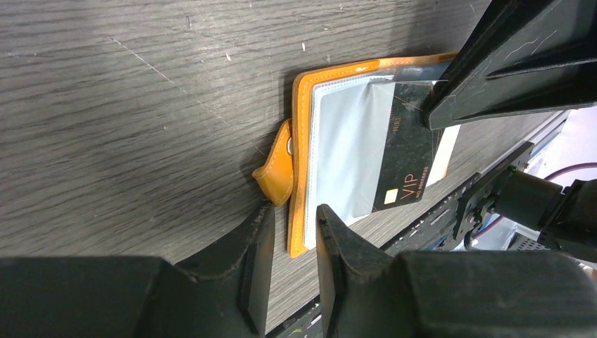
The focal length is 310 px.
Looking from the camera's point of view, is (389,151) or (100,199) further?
(389,151)

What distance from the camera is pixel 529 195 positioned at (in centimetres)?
36.0

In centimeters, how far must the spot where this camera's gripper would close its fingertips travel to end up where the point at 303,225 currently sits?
1.8

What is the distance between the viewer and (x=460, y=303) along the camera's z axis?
31mm

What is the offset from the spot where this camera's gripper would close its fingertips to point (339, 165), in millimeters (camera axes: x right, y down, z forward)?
(24, -21, 10)

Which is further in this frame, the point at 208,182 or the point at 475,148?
the point at 475,148

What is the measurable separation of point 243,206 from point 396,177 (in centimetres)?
9.7

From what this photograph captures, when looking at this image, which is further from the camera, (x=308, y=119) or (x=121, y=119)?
(x=308, y=119)

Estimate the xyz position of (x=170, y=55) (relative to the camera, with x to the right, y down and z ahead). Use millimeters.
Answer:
(-40, -36, 95)

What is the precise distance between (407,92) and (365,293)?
0.134m

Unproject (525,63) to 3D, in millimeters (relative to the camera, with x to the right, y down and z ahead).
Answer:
(108, -51, 143)

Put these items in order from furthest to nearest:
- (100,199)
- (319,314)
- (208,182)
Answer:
(319,314), (208,182), (100,199)

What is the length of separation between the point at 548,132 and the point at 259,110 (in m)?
0.584

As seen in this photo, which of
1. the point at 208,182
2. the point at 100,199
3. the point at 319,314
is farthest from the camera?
the point at 319,314

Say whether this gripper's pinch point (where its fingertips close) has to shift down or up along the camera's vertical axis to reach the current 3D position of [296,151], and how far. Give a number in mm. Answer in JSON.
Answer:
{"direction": "up", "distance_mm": 27}

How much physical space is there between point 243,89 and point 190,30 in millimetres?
28

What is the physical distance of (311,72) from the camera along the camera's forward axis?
0.412ft

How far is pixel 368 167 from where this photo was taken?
0.173 meters

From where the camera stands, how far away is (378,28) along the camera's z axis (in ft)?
0.487

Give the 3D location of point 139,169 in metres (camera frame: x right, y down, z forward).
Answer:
(-0.054, -0.001, 0.103)

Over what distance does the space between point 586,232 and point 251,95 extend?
1.240ft

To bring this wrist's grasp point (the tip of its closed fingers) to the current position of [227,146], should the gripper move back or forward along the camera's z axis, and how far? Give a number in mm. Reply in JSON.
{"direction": "back", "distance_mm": 28}

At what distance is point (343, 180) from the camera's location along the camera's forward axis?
0.167 metres

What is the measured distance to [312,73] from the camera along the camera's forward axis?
0.410 ft

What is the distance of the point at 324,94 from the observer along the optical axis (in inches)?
5.19

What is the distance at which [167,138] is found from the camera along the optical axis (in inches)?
4.11

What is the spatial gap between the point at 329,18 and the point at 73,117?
0.100 meters
